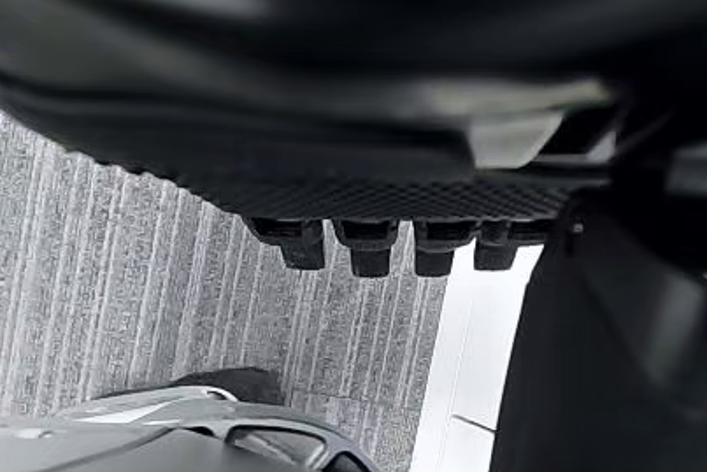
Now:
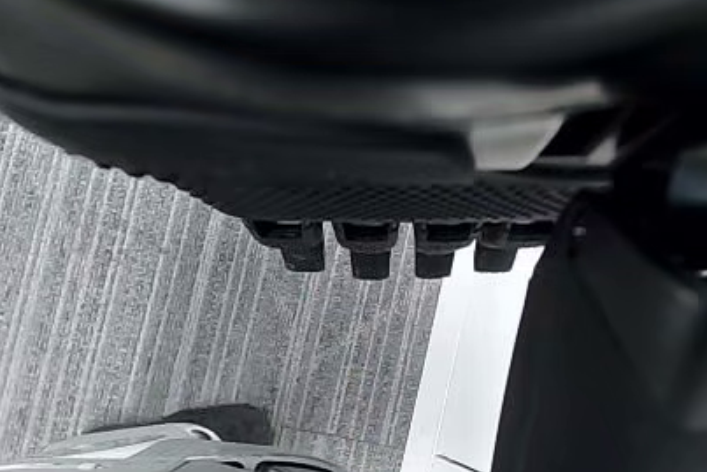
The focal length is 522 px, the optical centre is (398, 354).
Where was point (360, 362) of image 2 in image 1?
[371, 321]
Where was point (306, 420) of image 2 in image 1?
[317, 382]
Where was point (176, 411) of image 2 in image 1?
[184, 375]
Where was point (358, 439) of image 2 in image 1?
[372, 401]
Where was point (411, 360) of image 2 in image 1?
[425, 318]
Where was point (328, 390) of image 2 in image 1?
[339, 351]
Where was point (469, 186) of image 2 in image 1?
on the gripper
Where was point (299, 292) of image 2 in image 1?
hidden
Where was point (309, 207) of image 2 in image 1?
on the gripper
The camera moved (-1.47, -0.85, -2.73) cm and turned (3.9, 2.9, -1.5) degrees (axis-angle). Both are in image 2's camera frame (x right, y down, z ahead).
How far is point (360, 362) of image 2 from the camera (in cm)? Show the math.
In image 1: (371, 321)
Lens distortion: small
Corrected for the turn = (371, 321) rotated by (-3.9, -2.9, 1.5) degrees = (345, 355)
Parallax in x = 345 - 360 = -15 px
Pixels from centre = 345 - 398 = -53 px
Depth = (focal length * move right - pixels from centre * move ahead) / parallax = (522 * (-1.47) - (-53) * (-2.73)) / (-15) = (-767.34 - 144.69) / (-15) = -912.03 / (-15) = 60.8 cm
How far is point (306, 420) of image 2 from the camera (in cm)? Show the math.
In image 1: (317, 382)
Lens distortion: small
Corrected for the turn = (317, 382) rotated by (-3.9, -2.9, 1.5) degrees = (288, 416)
Parallax in x = 288 - 306 = -18 px
Pixels from centre = 288 - 398 = -110 px
Depth = (focal length * move right - pixels from centre * move ahead) / parallax = (522 * (-1.47) - (-110) * (-2.73)) / (-18) = (-767.34 - 300.3) / (-18) = -1067.64 / (-18) = 59.3 cm
